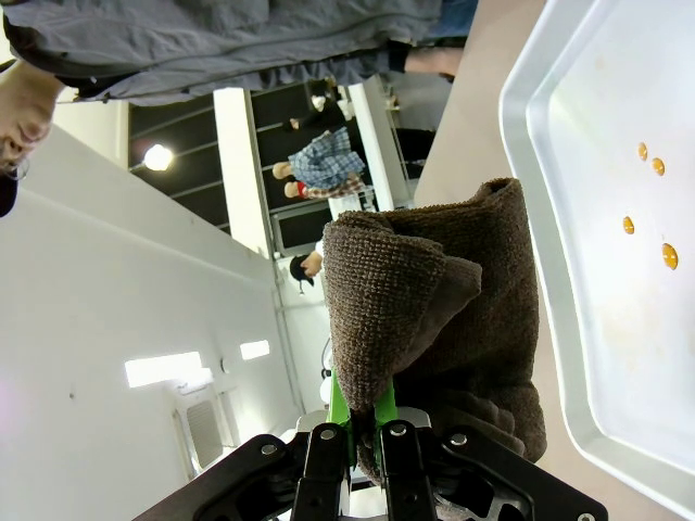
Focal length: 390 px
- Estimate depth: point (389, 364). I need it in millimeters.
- 118mm
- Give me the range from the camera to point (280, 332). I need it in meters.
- 5.55m
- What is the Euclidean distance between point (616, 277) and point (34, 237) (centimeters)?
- 226cm
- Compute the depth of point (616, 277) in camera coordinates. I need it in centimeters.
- 26cm
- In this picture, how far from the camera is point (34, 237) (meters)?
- 1.59m
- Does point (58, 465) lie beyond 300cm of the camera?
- No
